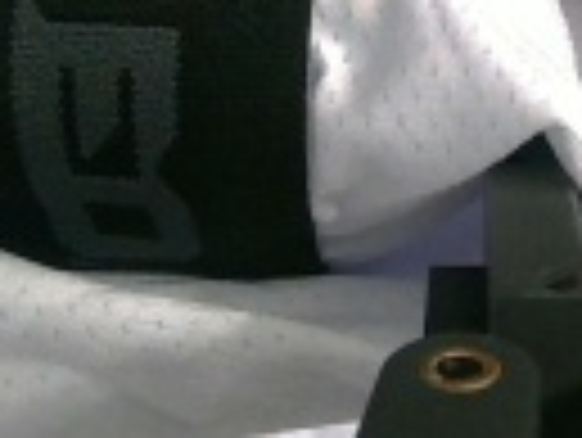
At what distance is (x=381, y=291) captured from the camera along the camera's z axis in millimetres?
107

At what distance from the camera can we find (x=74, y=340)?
0.101m

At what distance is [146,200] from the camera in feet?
0.349

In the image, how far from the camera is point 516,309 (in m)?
0.076

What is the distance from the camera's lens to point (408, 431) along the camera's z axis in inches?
2.51

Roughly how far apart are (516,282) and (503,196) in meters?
0.016

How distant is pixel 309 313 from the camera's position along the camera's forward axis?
10.2cm

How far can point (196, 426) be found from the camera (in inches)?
4.29

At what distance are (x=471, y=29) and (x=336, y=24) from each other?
0.043ft

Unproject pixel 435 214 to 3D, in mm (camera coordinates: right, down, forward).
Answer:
(15, 0, 102)

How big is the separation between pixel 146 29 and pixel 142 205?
0.019 m

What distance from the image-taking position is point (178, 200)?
0.365ft

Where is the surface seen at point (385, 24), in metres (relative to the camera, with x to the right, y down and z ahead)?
(0.009, -0.019, 0.094)

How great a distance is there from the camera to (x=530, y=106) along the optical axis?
0.093 metres

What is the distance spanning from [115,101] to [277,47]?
0.76 inches

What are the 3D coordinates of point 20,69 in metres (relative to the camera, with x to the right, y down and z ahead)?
(-0.029, -0.017, 0.115)

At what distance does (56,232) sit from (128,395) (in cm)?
1.8
